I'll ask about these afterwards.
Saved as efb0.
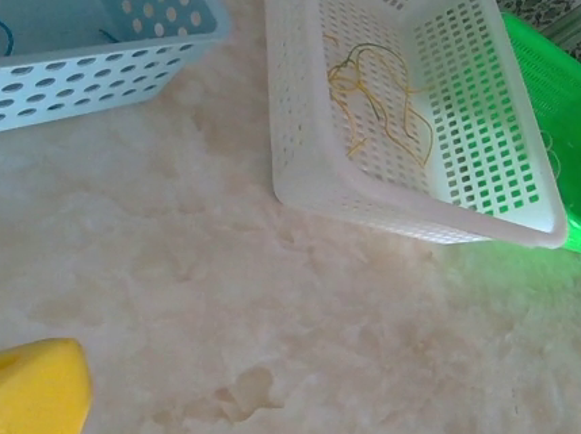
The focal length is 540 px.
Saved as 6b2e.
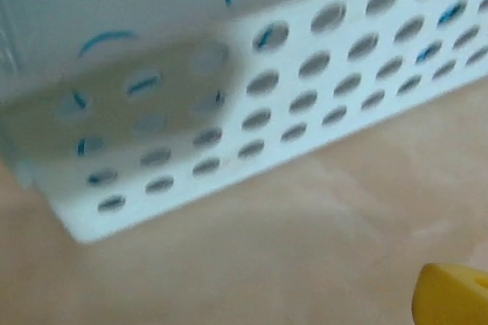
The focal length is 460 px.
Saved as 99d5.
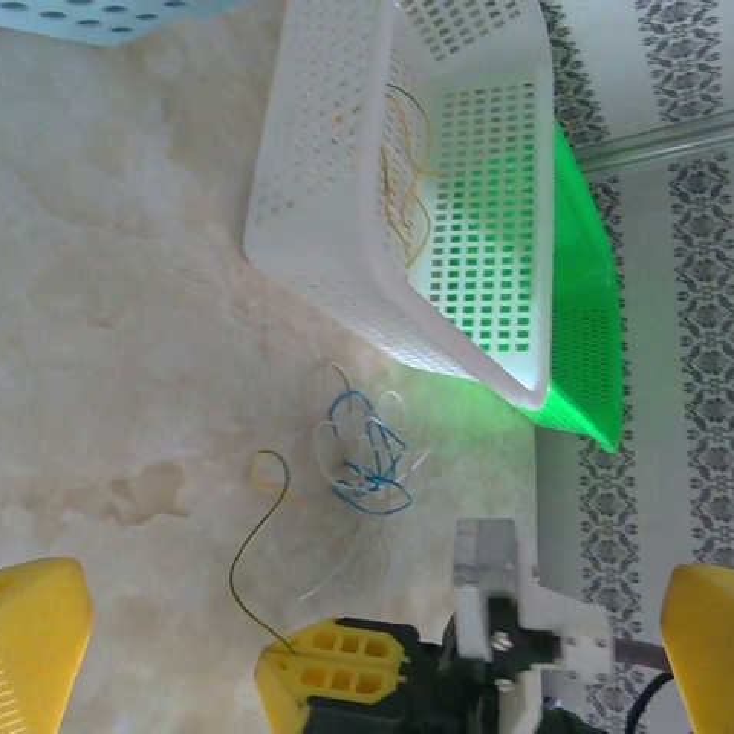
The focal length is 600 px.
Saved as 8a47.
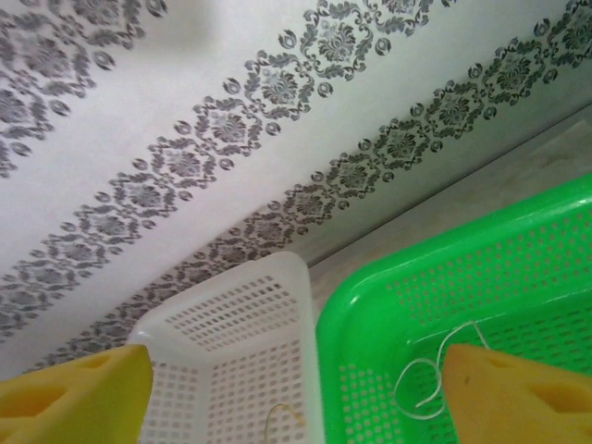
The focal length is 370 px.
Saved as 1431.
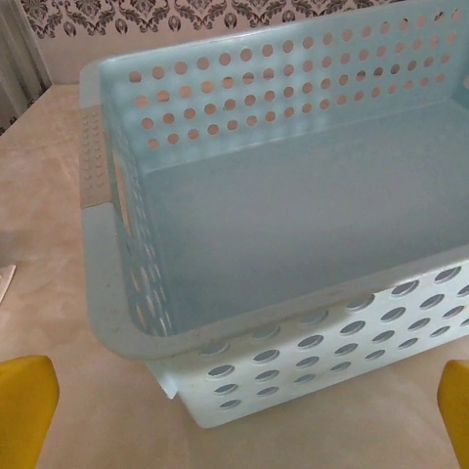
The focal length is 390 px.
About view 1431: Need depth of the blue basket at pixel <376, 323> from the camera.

Approximately 12.7 centimetres.

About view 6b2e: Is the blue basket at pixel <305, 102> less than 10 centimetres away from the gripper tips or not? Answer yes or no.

yes

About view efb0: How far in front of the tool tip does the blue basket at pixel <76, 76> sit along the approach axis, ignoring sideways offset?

Estimated 18.5 centimetres.

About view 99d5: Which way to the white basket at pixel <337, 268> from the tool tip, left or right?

left

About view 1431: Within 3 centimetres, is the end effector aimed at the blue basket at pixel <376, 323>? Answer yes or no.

no

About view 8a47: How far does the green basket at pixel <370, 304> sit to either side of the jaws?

I'd say 6.1 centimetres to the right.

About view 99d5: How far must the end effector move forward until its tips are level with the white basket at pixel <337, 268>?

Close to 19.9 centimetres.

